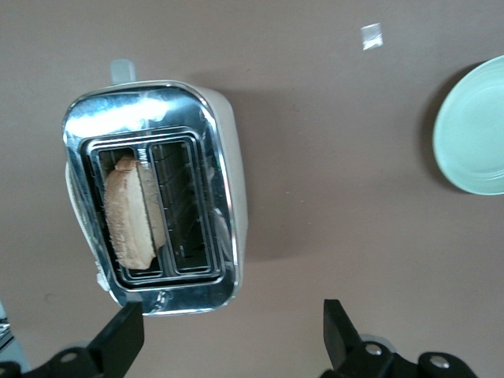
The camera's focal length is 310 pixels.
<question>Compare the depth of the toaster at pixel 172,129 and the pale green plate at pixel 468,142. Which is farther?</question>
<answer>The pale green plate.</answer>
<question>What is the longest measurement of the bread slice at pixel 135,224?</question>
<answer>Approx. 0.107 m.</answer>
<question>So how far is the toaster at pixel 172,129 from the bread slice at pixel 135,224?</question>
<answer>Approx. 0.091 m.</answer>
